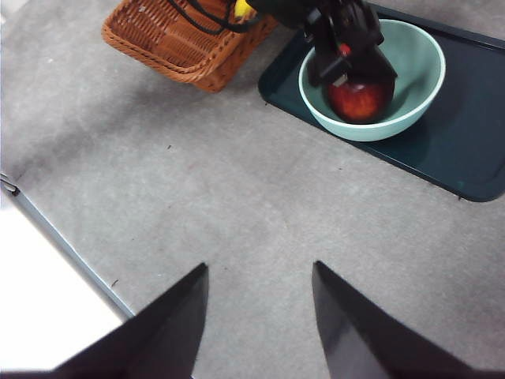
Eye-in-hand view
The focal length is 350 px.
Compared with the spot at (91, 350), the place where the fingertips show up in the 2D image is higher.
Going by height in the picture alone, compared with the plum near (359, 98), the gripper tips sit lower.
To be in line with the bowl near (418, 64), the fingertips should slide 14.5 centimeters right.
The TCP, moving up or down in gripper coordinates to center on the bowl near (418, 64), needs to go 6.0 centimeters up.
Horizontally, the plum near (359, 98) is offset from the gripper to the right.
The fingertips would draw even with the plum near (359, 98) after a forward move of 20.7 centimeters.
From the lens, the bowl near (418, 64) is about 32.5 centimeters away.
